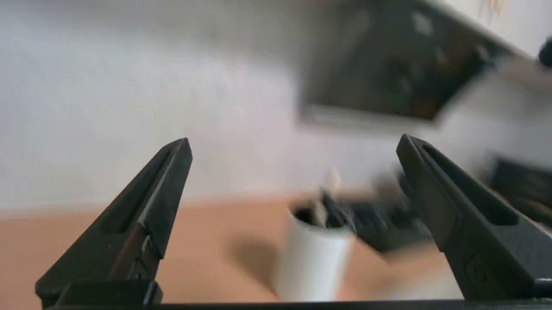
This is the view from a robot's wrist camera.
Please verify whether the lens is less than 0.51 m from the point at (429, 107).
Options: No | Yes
No
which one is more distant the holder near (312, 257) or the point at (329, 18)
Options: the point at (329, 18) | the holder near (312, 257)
the point at (329, 18)
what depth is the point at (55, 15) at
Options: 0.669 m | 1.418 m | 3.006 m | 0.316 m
0.669 m
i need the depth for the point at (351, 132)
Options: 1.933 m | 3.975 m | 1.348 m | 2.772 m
1.348 m
